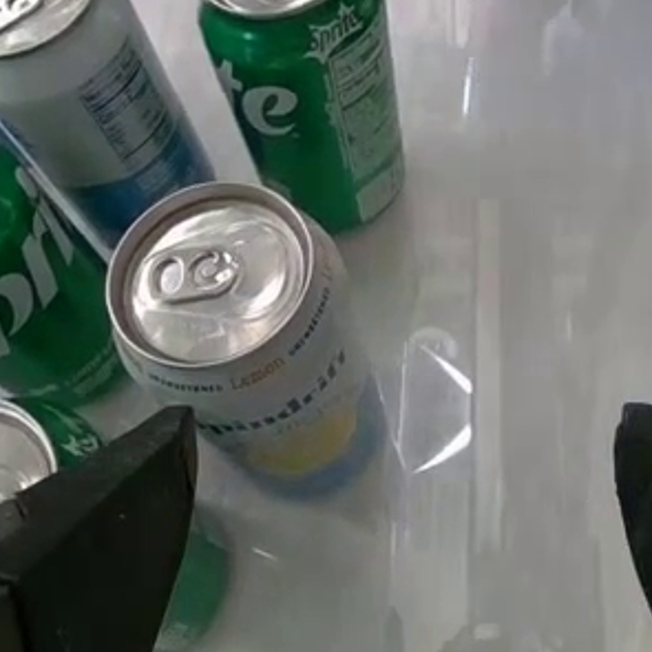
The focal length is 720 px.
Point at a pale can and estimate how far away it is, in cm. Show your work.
Location: (230, 326)
Edges: (128, 369), (349, 313)
Size in pixels = √((349 - 128)² + (369 - 313)²) = 228 px
True size ≈ 5.9 cm
Depth = focal length × true size / size in pixels = 720 × 5.9 / 228 = 18.6 cm
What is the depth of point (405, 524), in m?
0.271
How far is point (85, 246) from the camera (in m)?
0.268
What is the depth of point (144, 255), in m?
0.191
